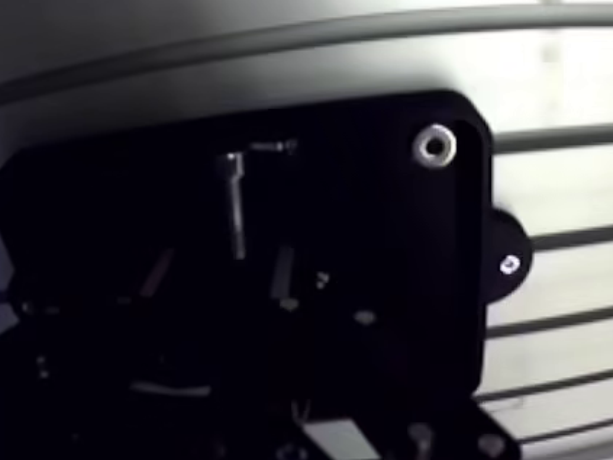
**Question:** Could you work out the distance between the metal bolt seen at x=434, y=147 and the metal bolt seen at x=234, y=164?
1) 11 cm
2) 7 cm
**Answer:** 2

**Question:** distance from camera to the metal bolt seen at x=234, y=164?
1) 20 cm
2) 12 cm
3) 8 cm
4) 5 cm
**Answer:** 1

